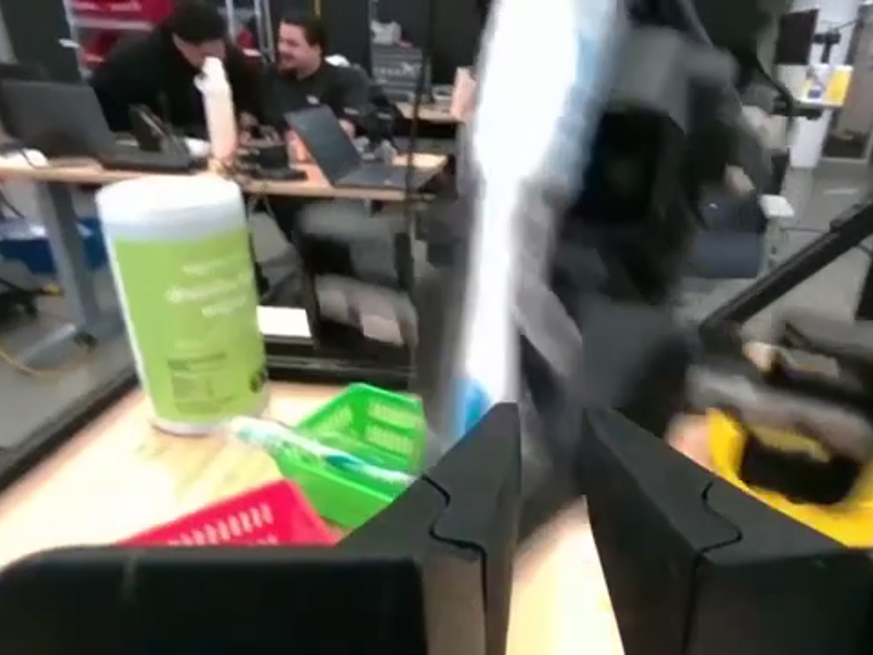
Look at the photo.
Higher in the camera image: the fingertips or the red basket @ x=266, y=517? the fingertips
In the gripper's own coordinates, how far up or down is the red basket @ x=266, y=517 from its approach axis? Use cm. 19.5 down
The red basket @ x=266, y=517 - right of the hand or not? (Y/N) N
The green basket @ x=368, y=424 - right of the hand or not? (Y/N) N
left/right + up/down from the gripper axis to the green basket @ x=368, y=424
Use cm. 12.7 left and 19.7 down
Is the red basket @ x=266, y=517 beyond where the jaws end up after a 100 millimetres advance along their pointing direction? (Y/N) Y
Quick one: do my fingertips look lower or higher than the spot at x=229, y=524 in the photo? higher
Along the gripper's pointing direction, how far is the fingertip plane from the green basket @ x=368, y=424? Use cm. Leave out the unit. 36.3
